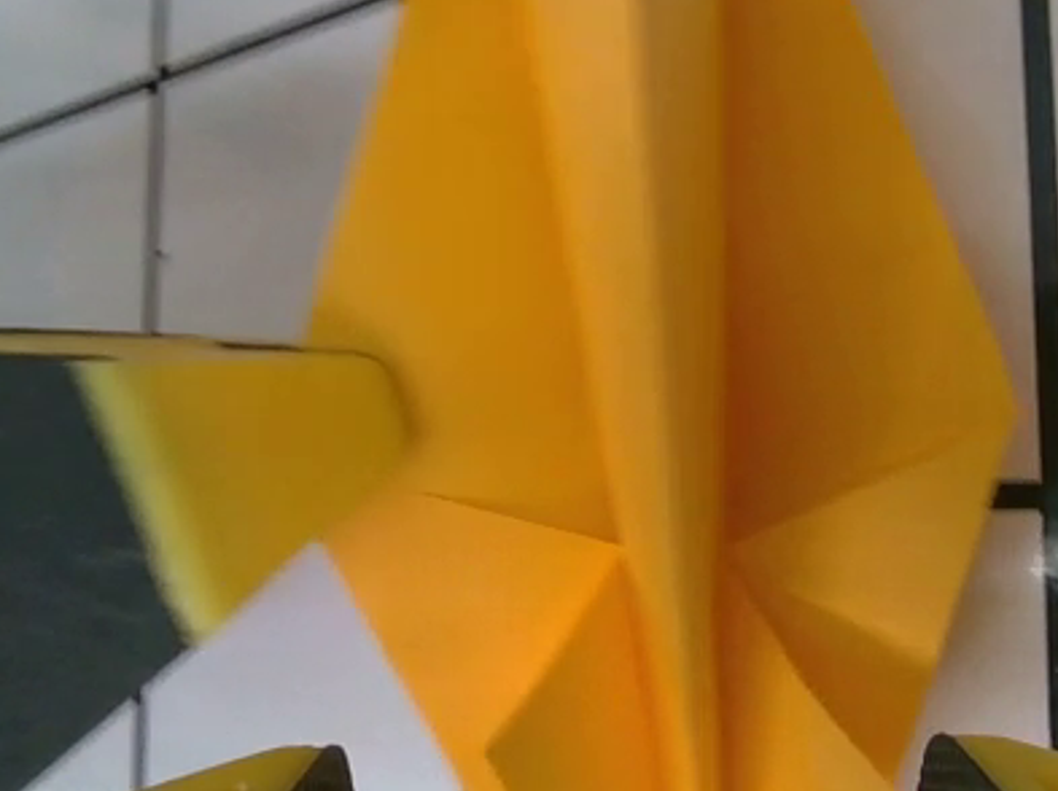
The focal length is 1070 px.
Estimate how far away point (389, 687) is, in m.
0.200
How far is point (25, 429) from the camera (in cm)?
11.9
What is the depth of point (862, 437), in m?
0.143
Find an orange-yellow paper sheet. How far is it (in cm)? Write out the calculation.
Position in the image: (760, 259)
Opposite edges: (314, 321), (987, 503)
Size in the image = √((987 − 314)² + (503 − 321)²) = 697 px
Physical size ≈ 9.2 cm
Depth = focal length × physical size ÷ size in the image = 1070 × 9.2 ÷ 697 = 14.1 cm
